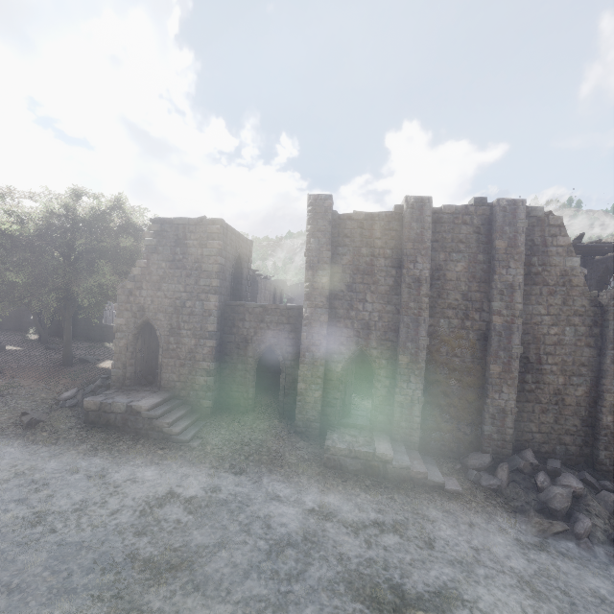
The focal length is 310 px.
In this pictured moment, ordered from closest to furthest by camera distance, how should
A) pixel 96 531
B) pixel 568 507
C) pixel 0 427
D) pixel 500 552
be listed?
pixel 96 531 → pixel 500 552 → pixel 568 507 → pixel 0 427

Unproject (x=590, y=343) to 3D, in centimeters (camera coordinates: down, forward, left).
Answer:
(175, 1455, -1344)

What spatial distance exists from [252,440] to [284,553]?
601cm

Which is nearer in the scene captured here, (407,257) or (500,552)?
(500,552)

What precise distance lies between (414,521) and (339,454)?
3.76m

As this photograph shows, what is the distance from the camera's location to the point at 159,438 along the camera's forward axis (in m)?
14.7

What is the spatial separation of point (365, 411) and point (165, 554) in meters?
12.2

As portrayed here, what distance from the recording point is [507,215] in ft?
48.3

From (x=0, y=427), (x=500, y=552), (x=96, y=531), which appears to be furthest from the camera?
(x=0, y=427)

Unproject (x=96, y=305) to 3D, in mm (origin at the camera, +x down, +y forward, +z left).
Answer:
(-117, 25000, 17148)

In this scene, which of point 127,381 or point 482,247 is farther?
point 127,381

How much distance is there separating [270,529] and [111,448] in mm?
8156

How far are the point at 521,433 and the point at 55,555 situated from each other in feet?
61.8

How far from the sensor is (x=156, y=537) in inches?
392

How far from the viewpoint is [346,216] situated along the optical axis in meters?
16.3

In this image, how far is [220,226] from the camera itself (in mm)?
16859

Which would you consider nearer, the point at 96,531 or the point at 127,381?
the point at 96,531

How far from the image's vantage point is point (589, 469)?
46.8 feet

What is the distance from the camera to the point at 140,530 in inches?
402

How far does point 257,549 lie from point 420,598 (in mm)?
5046

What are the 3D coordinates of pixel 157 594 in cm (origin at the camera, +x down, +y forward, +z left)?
(772, 825, 401)

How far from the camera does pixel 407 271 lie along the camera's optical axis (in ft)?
50.4

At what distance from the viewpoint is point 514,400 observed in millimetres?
14641
